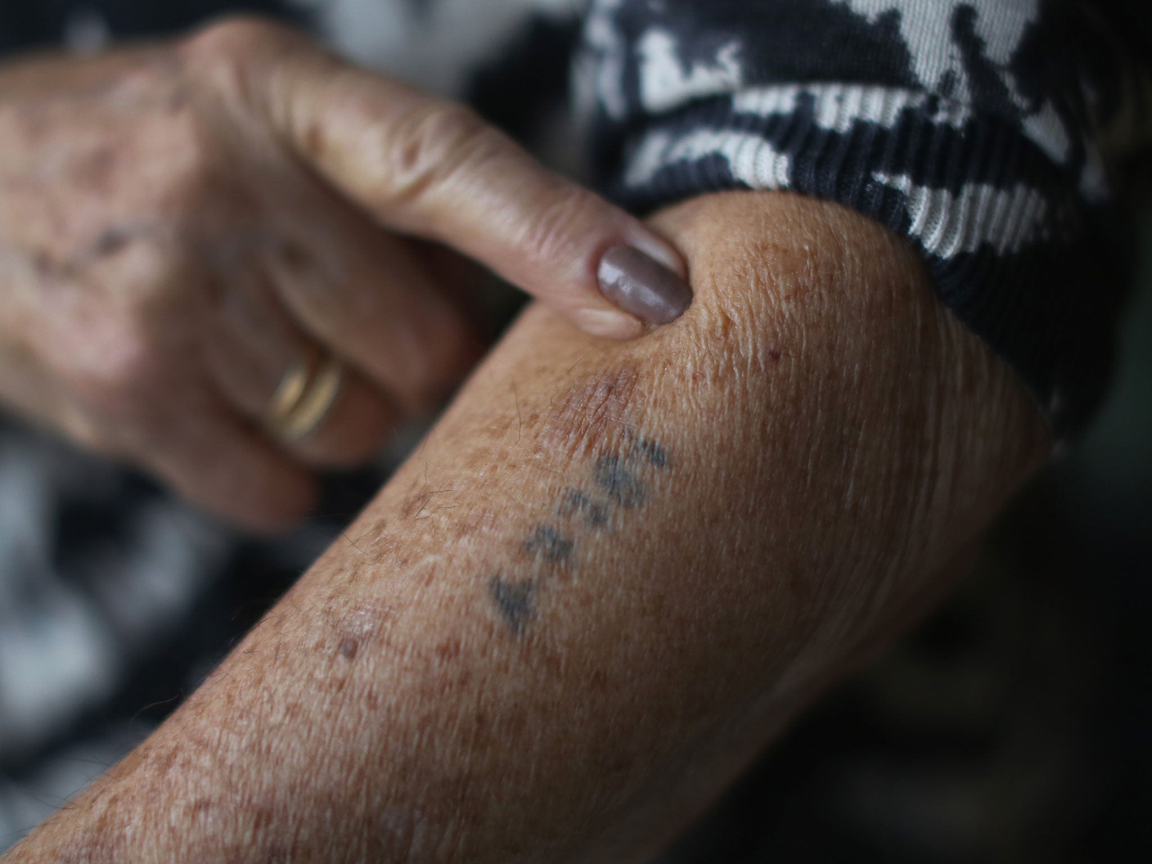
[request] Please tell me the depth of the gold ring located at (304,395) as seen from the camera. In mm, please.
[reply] 225 mm
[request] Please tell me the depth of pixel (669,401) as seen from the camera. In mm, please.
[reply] 149 mm
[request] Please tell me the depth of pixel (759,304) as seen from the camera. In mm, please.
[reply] 150 mm
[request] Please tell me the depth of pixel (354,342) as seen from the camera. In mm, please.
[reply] 219 mm
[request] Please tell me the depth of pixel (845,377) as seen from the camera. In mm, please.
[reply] 150 mm
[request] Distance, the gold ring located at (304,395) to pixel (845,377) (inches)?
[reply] 4.5 in
